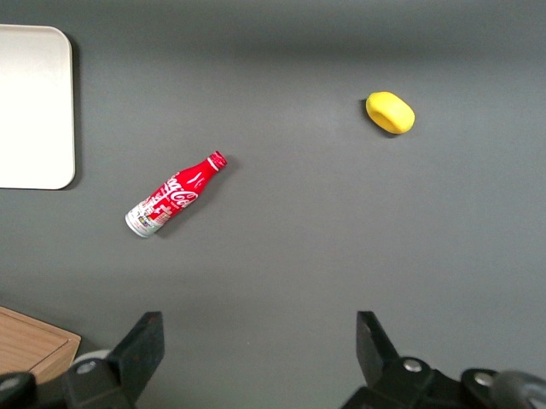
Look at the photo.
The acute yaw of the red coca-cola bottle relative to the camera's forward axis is 57°.
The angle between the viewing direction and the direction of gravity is 4°.
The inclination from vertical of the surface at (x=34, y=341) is 2°.
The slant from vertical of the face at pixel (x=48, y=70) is 87°.
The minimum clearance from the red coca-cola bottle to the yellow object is 24.3 cm.
